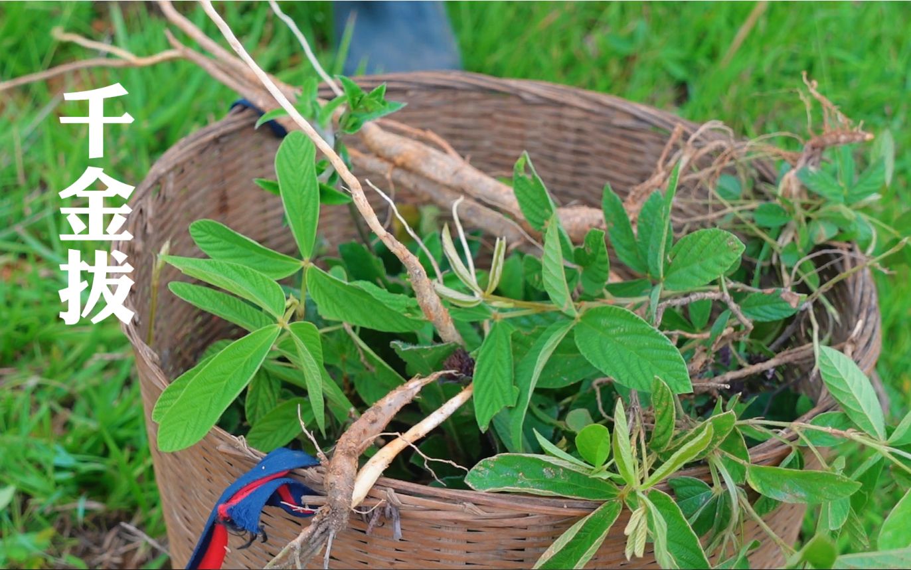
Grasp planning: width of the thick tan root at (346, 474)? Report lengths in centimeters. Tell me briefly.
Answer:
Approximately 2 centimeters.
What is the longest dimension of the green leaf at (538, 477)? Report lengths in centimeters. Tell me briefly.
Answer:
It comes to about 7 centimeters.
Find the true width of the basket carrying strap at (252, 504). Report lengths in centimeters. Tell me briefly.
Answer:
3 centimeters or so.
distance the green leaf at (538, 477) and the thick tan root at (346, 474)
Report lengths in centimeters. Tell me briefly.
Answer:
Estimated: 9 centimeters.
